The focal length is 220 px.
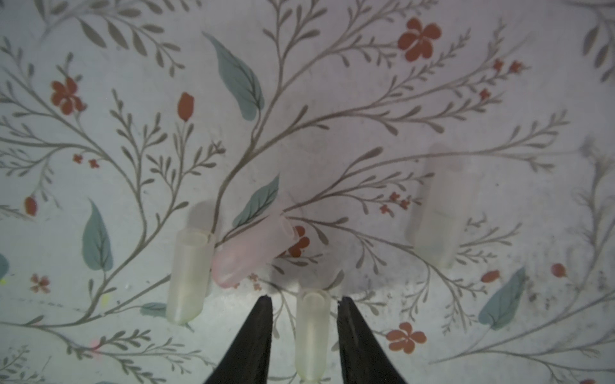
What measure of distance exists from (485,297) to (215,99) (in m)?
0.148

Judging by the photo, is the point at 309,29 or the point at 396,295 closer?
the point at 309,29

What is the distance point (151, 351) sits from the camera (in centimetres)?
11.3

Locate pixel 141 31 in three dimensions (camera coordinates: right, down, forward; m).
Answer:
(-0.061, -0.054, 0.080)

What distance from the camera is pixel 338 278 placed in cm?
10.2

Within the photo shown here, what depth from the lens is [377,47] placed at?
0.080 m

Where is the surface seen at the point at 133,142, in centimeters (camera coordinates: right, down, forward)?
(-7.2, -1.7, 8.9)

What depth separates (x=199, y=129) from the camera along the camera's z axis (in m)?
0.088

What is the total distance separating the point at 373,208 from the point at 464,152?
43mm

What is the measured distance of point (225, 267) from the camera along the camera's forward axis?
10.0cm

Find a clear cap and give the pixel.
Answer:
[312, 335]

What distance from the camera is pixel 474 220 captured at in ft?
0.310

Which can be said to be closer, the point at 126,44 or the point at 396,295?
the point at 126,44

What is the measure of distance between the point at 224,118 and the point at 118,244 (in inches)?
2.97

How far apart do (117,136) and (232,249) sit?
2.55 inches

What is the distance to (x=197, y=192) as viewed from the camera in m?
0.093

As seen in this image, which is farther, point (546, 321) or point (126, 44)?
point (546, 321)

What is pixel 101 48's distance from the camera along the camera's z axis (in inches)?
3.21
